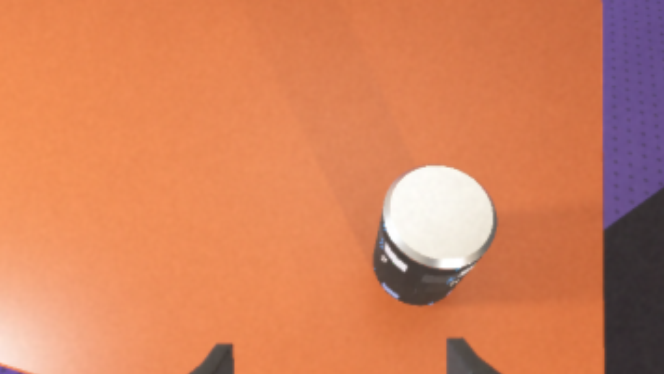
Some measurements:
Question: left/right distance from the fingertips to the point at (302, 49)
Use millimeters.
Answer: left 41 mm

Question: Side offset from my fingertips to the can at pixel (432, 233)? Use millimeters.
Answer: right 58 mm

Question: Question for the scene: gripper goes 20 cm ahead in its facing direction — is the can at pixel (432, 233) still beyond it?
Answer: no

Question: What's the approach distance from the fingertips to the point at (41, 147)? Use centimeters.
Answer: 28.9 cm

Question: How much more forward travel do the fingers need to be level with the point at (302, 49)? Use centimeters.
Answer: 35.0 cm

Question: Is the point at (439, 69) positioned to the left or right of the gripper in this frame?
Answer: right

